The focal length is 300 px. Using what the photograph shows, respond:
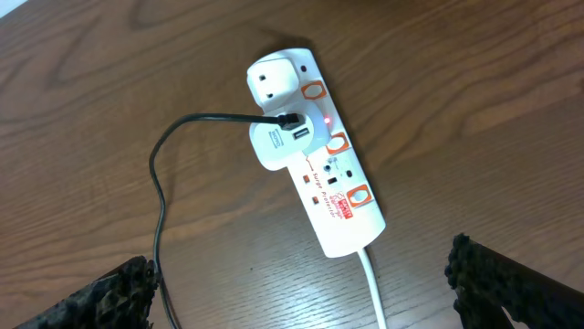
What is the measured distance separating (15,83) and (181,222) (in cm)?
28.7

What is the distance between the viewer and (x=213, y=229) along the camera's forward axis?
0.338 meters

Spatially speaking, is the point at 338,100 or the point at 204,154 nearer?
the point at 338,100

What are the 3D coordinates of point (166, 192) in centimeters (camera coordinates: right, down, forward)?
(-14.4, 3.4, 34.7)

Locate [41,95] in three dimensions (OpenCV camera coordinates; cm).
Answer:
(-31.5, -8.6, 37.3)

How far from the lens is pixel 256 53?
12.44 inches

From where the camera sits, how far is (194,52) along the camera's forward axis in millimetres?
330

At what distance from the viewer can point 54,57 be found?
36.6cm

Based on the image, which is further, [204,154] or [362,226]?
[204,154]

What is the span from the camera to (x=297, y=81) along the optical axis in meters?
0.280

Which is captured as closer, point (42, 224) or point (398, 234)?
point (398, 234)

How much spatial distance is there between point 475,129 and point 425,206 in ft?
0.285

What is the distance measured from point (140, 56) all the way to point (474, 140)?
370 mm

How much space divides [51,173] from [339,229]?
370 millimetres

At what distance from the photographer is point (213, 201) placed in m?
0.336

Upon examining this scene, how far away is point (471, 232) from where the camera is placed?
0.286m

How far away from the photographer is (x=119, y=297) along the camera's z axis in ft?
0.249

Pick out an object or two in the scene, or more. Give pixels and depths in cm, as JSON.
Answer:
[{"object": "red light", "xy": [327, 120], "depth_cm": 28.0}]
